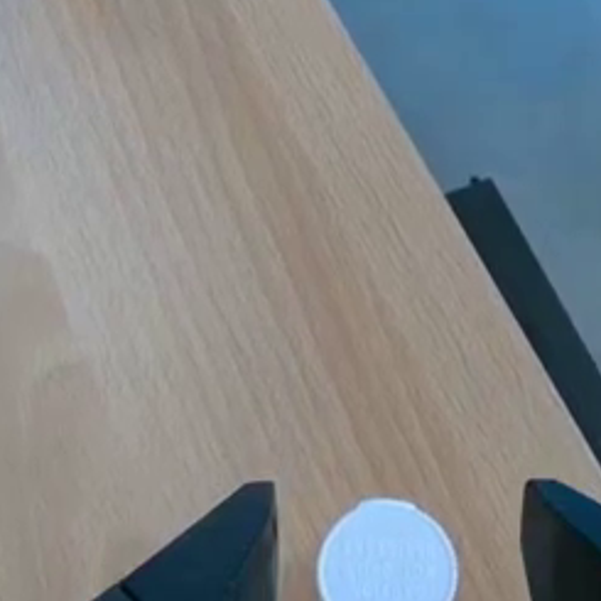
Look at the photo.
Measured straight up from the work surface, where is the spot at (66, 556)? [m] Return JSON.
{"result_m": 0.000}
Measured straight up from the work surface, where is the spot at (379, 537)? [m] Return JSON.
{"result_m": 0.062}
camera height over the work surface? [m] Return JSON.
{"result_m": 0.213}
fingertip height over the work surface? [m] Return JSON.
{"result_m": 0.103}
